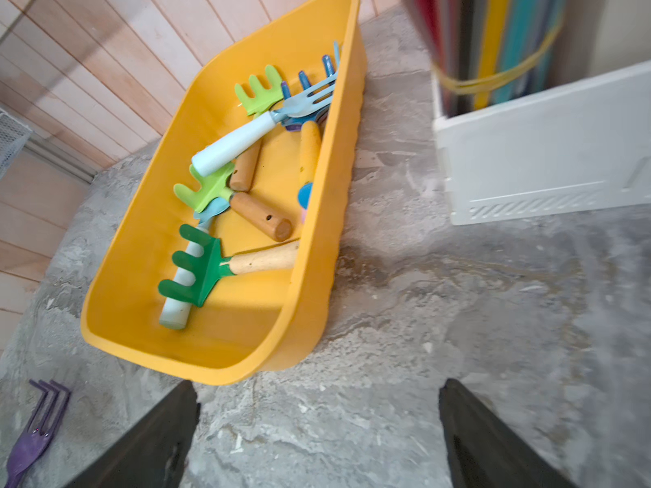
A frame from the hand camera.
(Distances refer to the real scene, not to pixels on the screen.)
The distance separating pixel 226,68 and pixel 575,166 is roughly 38.6 cm.
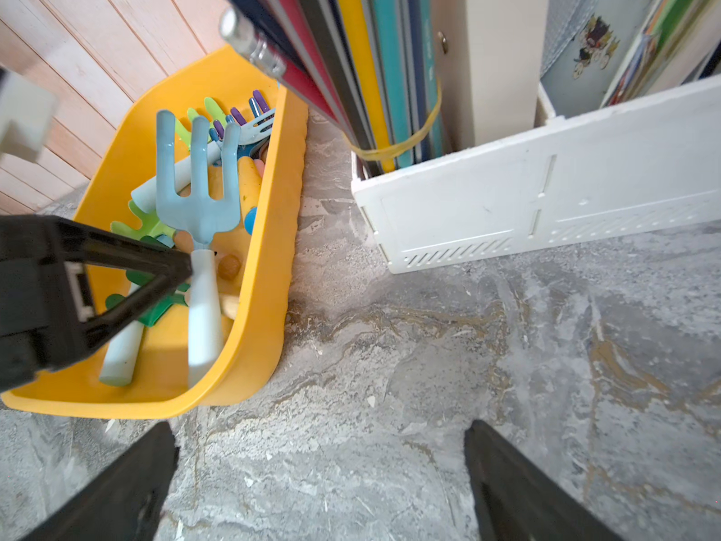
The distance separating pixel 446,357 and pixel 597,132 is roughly 12.3 cm.
